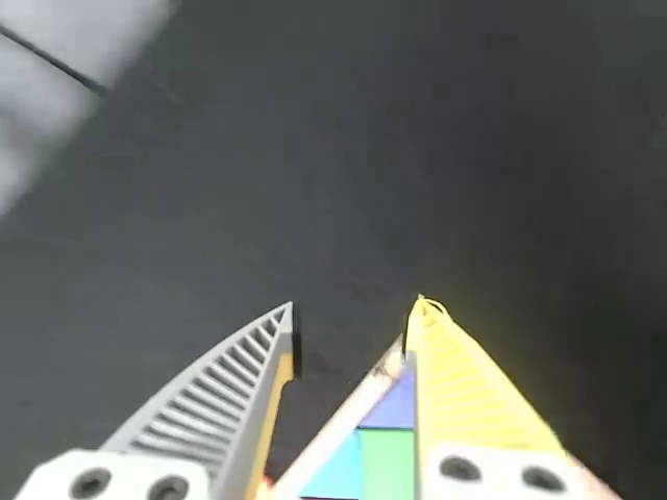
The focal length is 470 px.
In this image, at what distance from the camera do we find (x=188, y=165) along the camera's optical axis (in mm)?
277

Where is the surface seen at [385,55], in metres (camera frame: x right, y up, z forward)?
(0.033, 0.100, 0.252)

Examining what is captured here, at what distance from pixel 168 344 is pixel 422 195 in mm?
164

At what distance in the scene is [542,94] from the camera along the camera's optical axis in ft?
0.76

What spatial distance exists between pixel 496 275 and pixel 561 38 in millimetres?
120

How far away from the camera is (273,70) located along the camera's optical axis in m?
0.27

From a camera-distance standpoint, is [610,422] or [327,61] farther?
[327,61]

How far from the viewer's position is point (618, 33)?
0.23 meters

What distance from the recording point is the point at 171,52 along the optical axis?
283 mm

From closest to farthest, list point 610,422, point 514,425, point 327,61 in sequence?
1. point 514,425
2. point 610,422
3. point 327,61

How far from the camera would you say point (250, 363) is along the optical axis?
0.10 m

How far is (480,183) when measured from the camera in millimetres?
236

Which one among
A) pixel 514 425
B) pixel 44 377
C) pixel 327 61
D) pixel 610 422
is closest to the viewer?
pixel 514 425

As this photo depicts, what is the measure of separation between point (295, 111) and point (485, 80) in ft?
0.33

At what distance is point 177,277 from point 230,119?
0.10 metres

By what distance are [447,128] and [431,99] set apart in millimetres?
17

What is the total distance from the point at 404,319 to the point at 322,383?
5.5 centimetres

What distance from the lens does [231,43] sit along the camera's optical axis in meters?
0.27

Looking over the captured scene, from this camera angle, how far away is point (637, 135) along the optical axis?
221 millimetres

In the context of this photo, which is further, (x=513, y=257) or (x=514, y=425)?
(x=513, y=257)

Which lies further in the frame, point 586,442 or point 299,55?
point 299,55

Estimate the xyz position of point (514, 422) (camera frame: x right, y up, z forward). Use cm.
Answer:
(3.4, -3.2, 8.5)

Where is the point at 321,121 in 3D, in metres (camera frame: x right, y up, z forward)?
(0.000, 0.067, 0.259)
